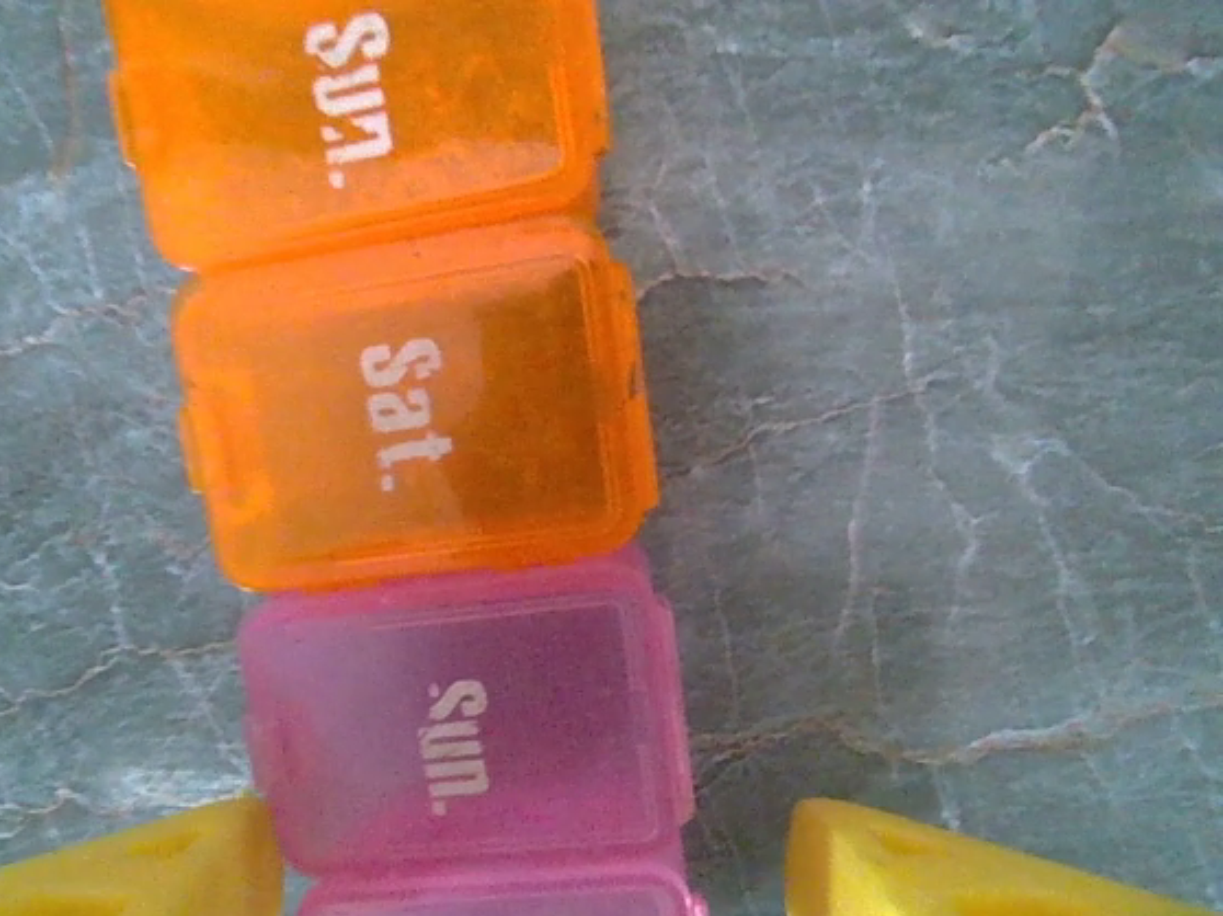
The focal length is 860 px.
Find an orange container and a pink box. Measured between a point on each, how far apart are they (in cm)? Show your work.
Orange container: at (299, 126), depth ~ 7.1 cm
Pink box: at (470, 717), depth ~ 7.0 cm
Offset in the image plane ~ 5.1 cm
Depth offset = 7.1 - 7.0 = 0.1 cm
Total distance = sqrt(offset in the image plane**2 + depth offset**2) = sqrt(5.1**2 + 0.1**2) = 5.1 cm
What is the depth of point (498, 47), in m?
0.067
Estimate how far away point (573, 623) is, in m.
0.067
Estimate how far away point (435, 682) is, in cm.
6.9
